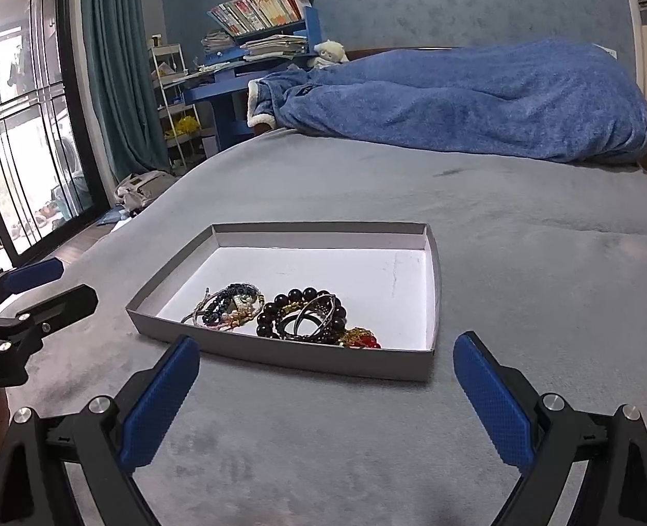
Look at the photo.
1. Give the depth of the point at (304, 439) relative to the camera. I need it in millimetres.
193 millimetres
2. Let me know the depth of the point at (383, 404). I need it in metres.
0.210 metres
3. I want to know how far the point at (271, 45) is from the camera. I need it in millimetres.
1130 millimetres
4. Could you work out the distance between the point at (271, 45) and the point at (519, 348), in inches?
55.7 inches
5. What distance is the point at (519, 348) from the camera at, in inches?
8.9 inches
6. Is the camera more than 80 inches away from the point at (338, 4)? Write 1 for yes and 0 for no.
0
